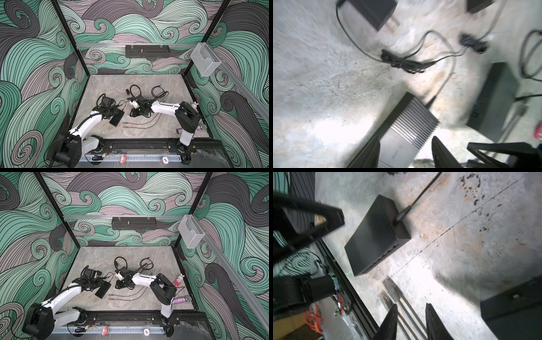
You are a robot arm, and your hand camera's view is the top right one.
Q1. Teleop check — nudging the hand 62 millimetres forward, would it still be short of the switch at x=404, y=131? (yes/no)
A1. no

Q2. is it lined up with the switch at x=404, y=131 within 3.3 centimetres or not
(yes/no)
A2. yes

